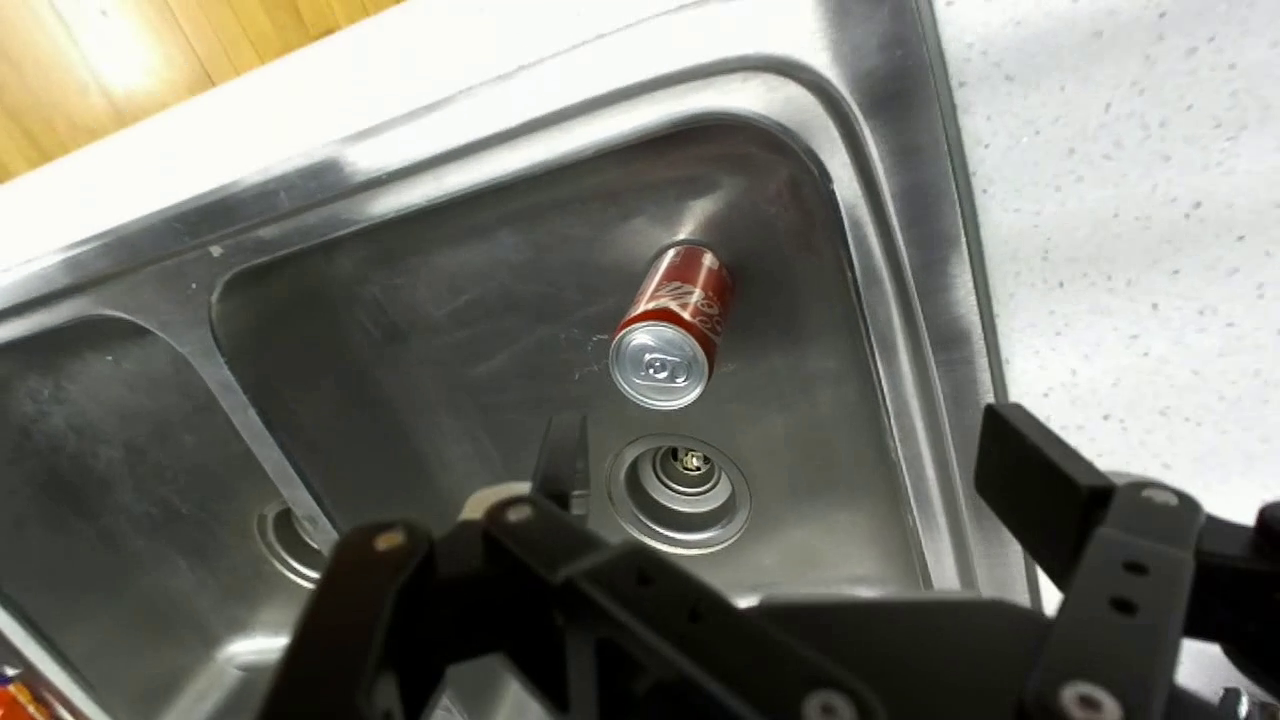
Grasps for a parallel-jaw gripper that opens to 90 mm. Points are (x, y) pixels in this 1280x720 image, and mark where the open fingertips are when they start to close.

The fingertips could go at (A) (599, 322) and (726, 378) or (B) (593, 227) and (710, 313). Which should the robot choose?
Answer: A

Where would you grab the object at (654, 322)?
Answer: [[605, 314], [733, 363]]

